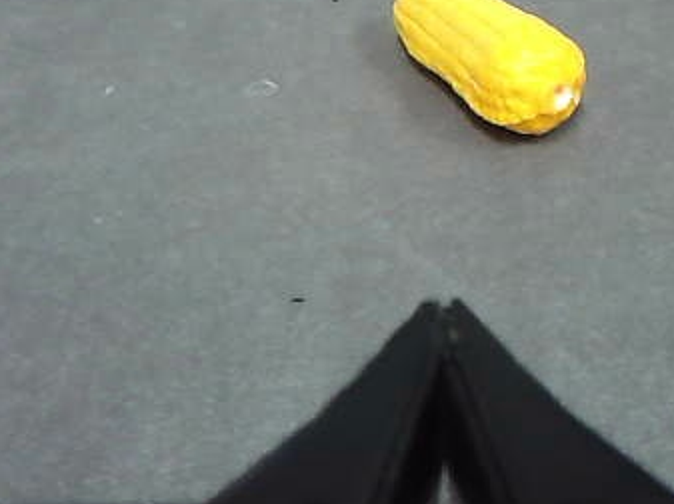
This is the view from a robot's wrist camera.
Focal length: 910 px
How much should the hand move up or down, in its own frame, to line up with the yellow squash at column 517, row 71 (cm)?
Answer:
The gripper should go 2.4 centimeters down.
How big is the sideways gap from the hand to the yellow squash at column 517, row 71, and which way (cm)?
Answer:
It comes to 2.8 centimeters right.
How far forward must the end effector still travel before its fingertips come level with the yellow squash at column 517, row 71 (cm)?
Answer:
Estimated 23.3 centimeters.
